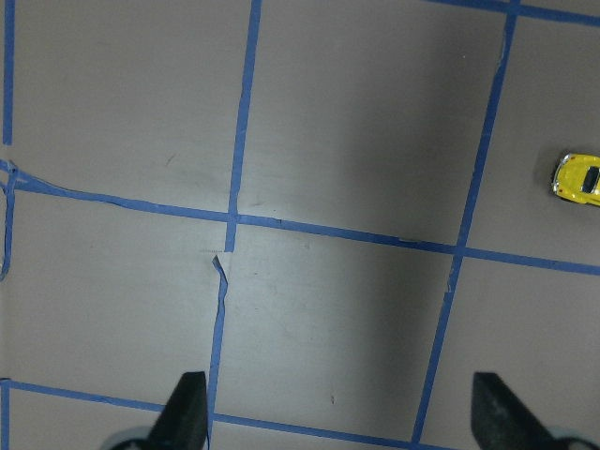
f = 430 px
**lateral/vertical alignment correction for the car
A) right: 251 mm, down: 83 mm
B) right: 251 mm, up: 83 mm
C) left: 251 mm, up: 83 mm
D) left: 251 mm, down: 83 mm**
B) right: 251 mm, up: 83 mm

